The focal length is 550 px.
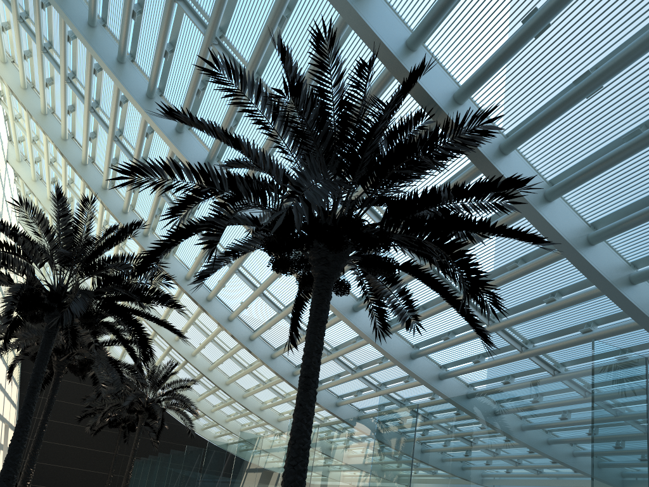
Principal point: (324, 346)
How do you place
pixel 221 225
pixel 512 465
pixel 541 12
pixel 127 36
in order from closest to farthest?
pixel 512 465, pixel 221 225, pixel 541 12, pixel 127 36

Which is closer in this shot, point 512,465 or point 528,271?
point 512,465

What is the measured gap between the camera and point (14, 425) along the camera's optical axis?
29.8 m

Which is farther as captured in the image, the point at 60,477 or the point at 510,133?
the point at 60,477

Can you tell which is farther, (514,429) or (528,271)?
(528,271)

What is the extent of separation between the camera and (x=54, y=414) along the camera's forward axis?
32.6 meters

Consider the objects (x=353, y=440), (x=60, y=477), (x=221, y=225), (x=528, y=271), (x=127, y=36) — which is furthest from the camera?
(x=60, y=477)

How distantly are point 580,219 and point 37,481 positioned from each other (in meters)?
32.2

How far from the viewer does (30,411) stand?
10.3 m

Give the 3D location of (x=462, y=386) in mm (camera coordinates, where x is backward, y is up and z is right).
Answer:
(-14310, -1038, 3586)

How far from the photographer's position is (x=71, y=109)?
16272mm

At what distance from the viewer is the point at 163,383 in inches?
991

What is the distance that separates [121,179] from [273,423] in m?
19.5

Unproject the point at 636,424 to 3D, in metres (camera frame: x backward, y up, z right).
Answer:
(-3.68, -0.52, 2.07)

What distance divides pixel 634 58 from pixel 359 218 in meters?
3.44

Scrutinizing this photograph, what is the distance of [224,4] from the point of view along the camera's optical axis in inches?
358

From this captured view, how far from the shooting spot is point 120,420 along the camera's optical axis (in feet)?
102

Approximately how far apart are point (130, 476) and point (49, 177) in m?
12.2

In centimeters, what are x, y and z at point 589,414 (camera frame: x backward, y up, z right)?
(-418, -51, 201)

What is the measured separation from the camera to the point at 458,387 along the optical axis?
14.2 m

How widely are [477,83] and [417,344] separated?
7446 mm

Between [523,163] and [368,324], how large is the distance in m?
6.18

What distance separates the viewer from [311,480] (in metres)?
8.62
